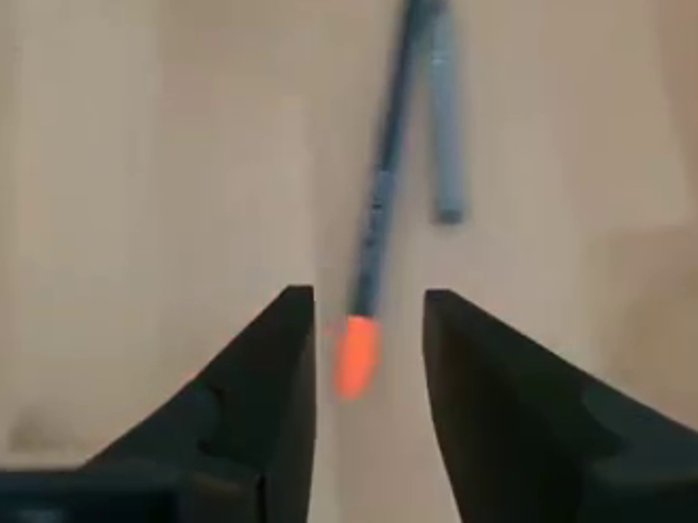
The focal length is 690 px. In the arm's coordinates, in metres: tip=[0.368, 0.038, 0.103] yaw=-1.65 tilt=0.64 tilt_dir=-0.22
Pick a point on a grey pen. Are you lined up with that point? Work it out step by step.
Grey pen: at (445, 112)
Where the gripper would land if lowered straight down: (304, 363)
Gap right in the image ≈ 0.047 m
Gap up in the image ≈ 0.085 m
Image right, in the arm's axes = (cos(yaw), sin(yaw)) = (cos(-1.65), sin(-1.65)) = (-0.079, -0.997)
Image up, in the arm's axes = (-sin(yaw), cos(yaw)) = (0.997, -0.079)
Move = gap right × image right + gap up × image up = 0.047 × (-0.079, -0.997) + 0.085 × (0.997, -0.079) = (0.081, -0.054) m
Goal = tip + move = (0.368, 0.038) + (0.081, -0.054) = (0.449, -0.016) m
Length of the move = √(0.081² + (-0.054)²) = 0.097 m
Lined up (within 0.02 m)? 0.097 ≥ 0.02, so no
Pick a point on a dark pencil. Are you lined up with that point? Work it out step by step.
Dark pencil: at (391, 144)
Where the gripper would land if lowered straight down: (304, 363)
Gap right in the image ≈ 0.028 m
Gap up in the image ≈ 0.072 m
Image right, in the arm's axes = (cos(yaw), sin(yaw)) = (cos(-1.65), sin(-1.65)) = (-0.079, -0.997)
Image up, in the arm's axes = (-sin(yaw), cos(yaw)) = (0.997, -0.079)
Move = gap right × image right + gap up × image up = 0.028 × (-0.079, -0.997) + 0.072 × (0.997, -0.079) = (0.070, -0.034) m
Goal = tip + move = (0.368, 0.038) + (0.070, -0.034) = (0.438, 0.004) m
Length of the move = √(0.070² + (-0.034)²) = 0.078 m
Lined up (within 0.02 m)? 0.078 ≥ 0.02, so no
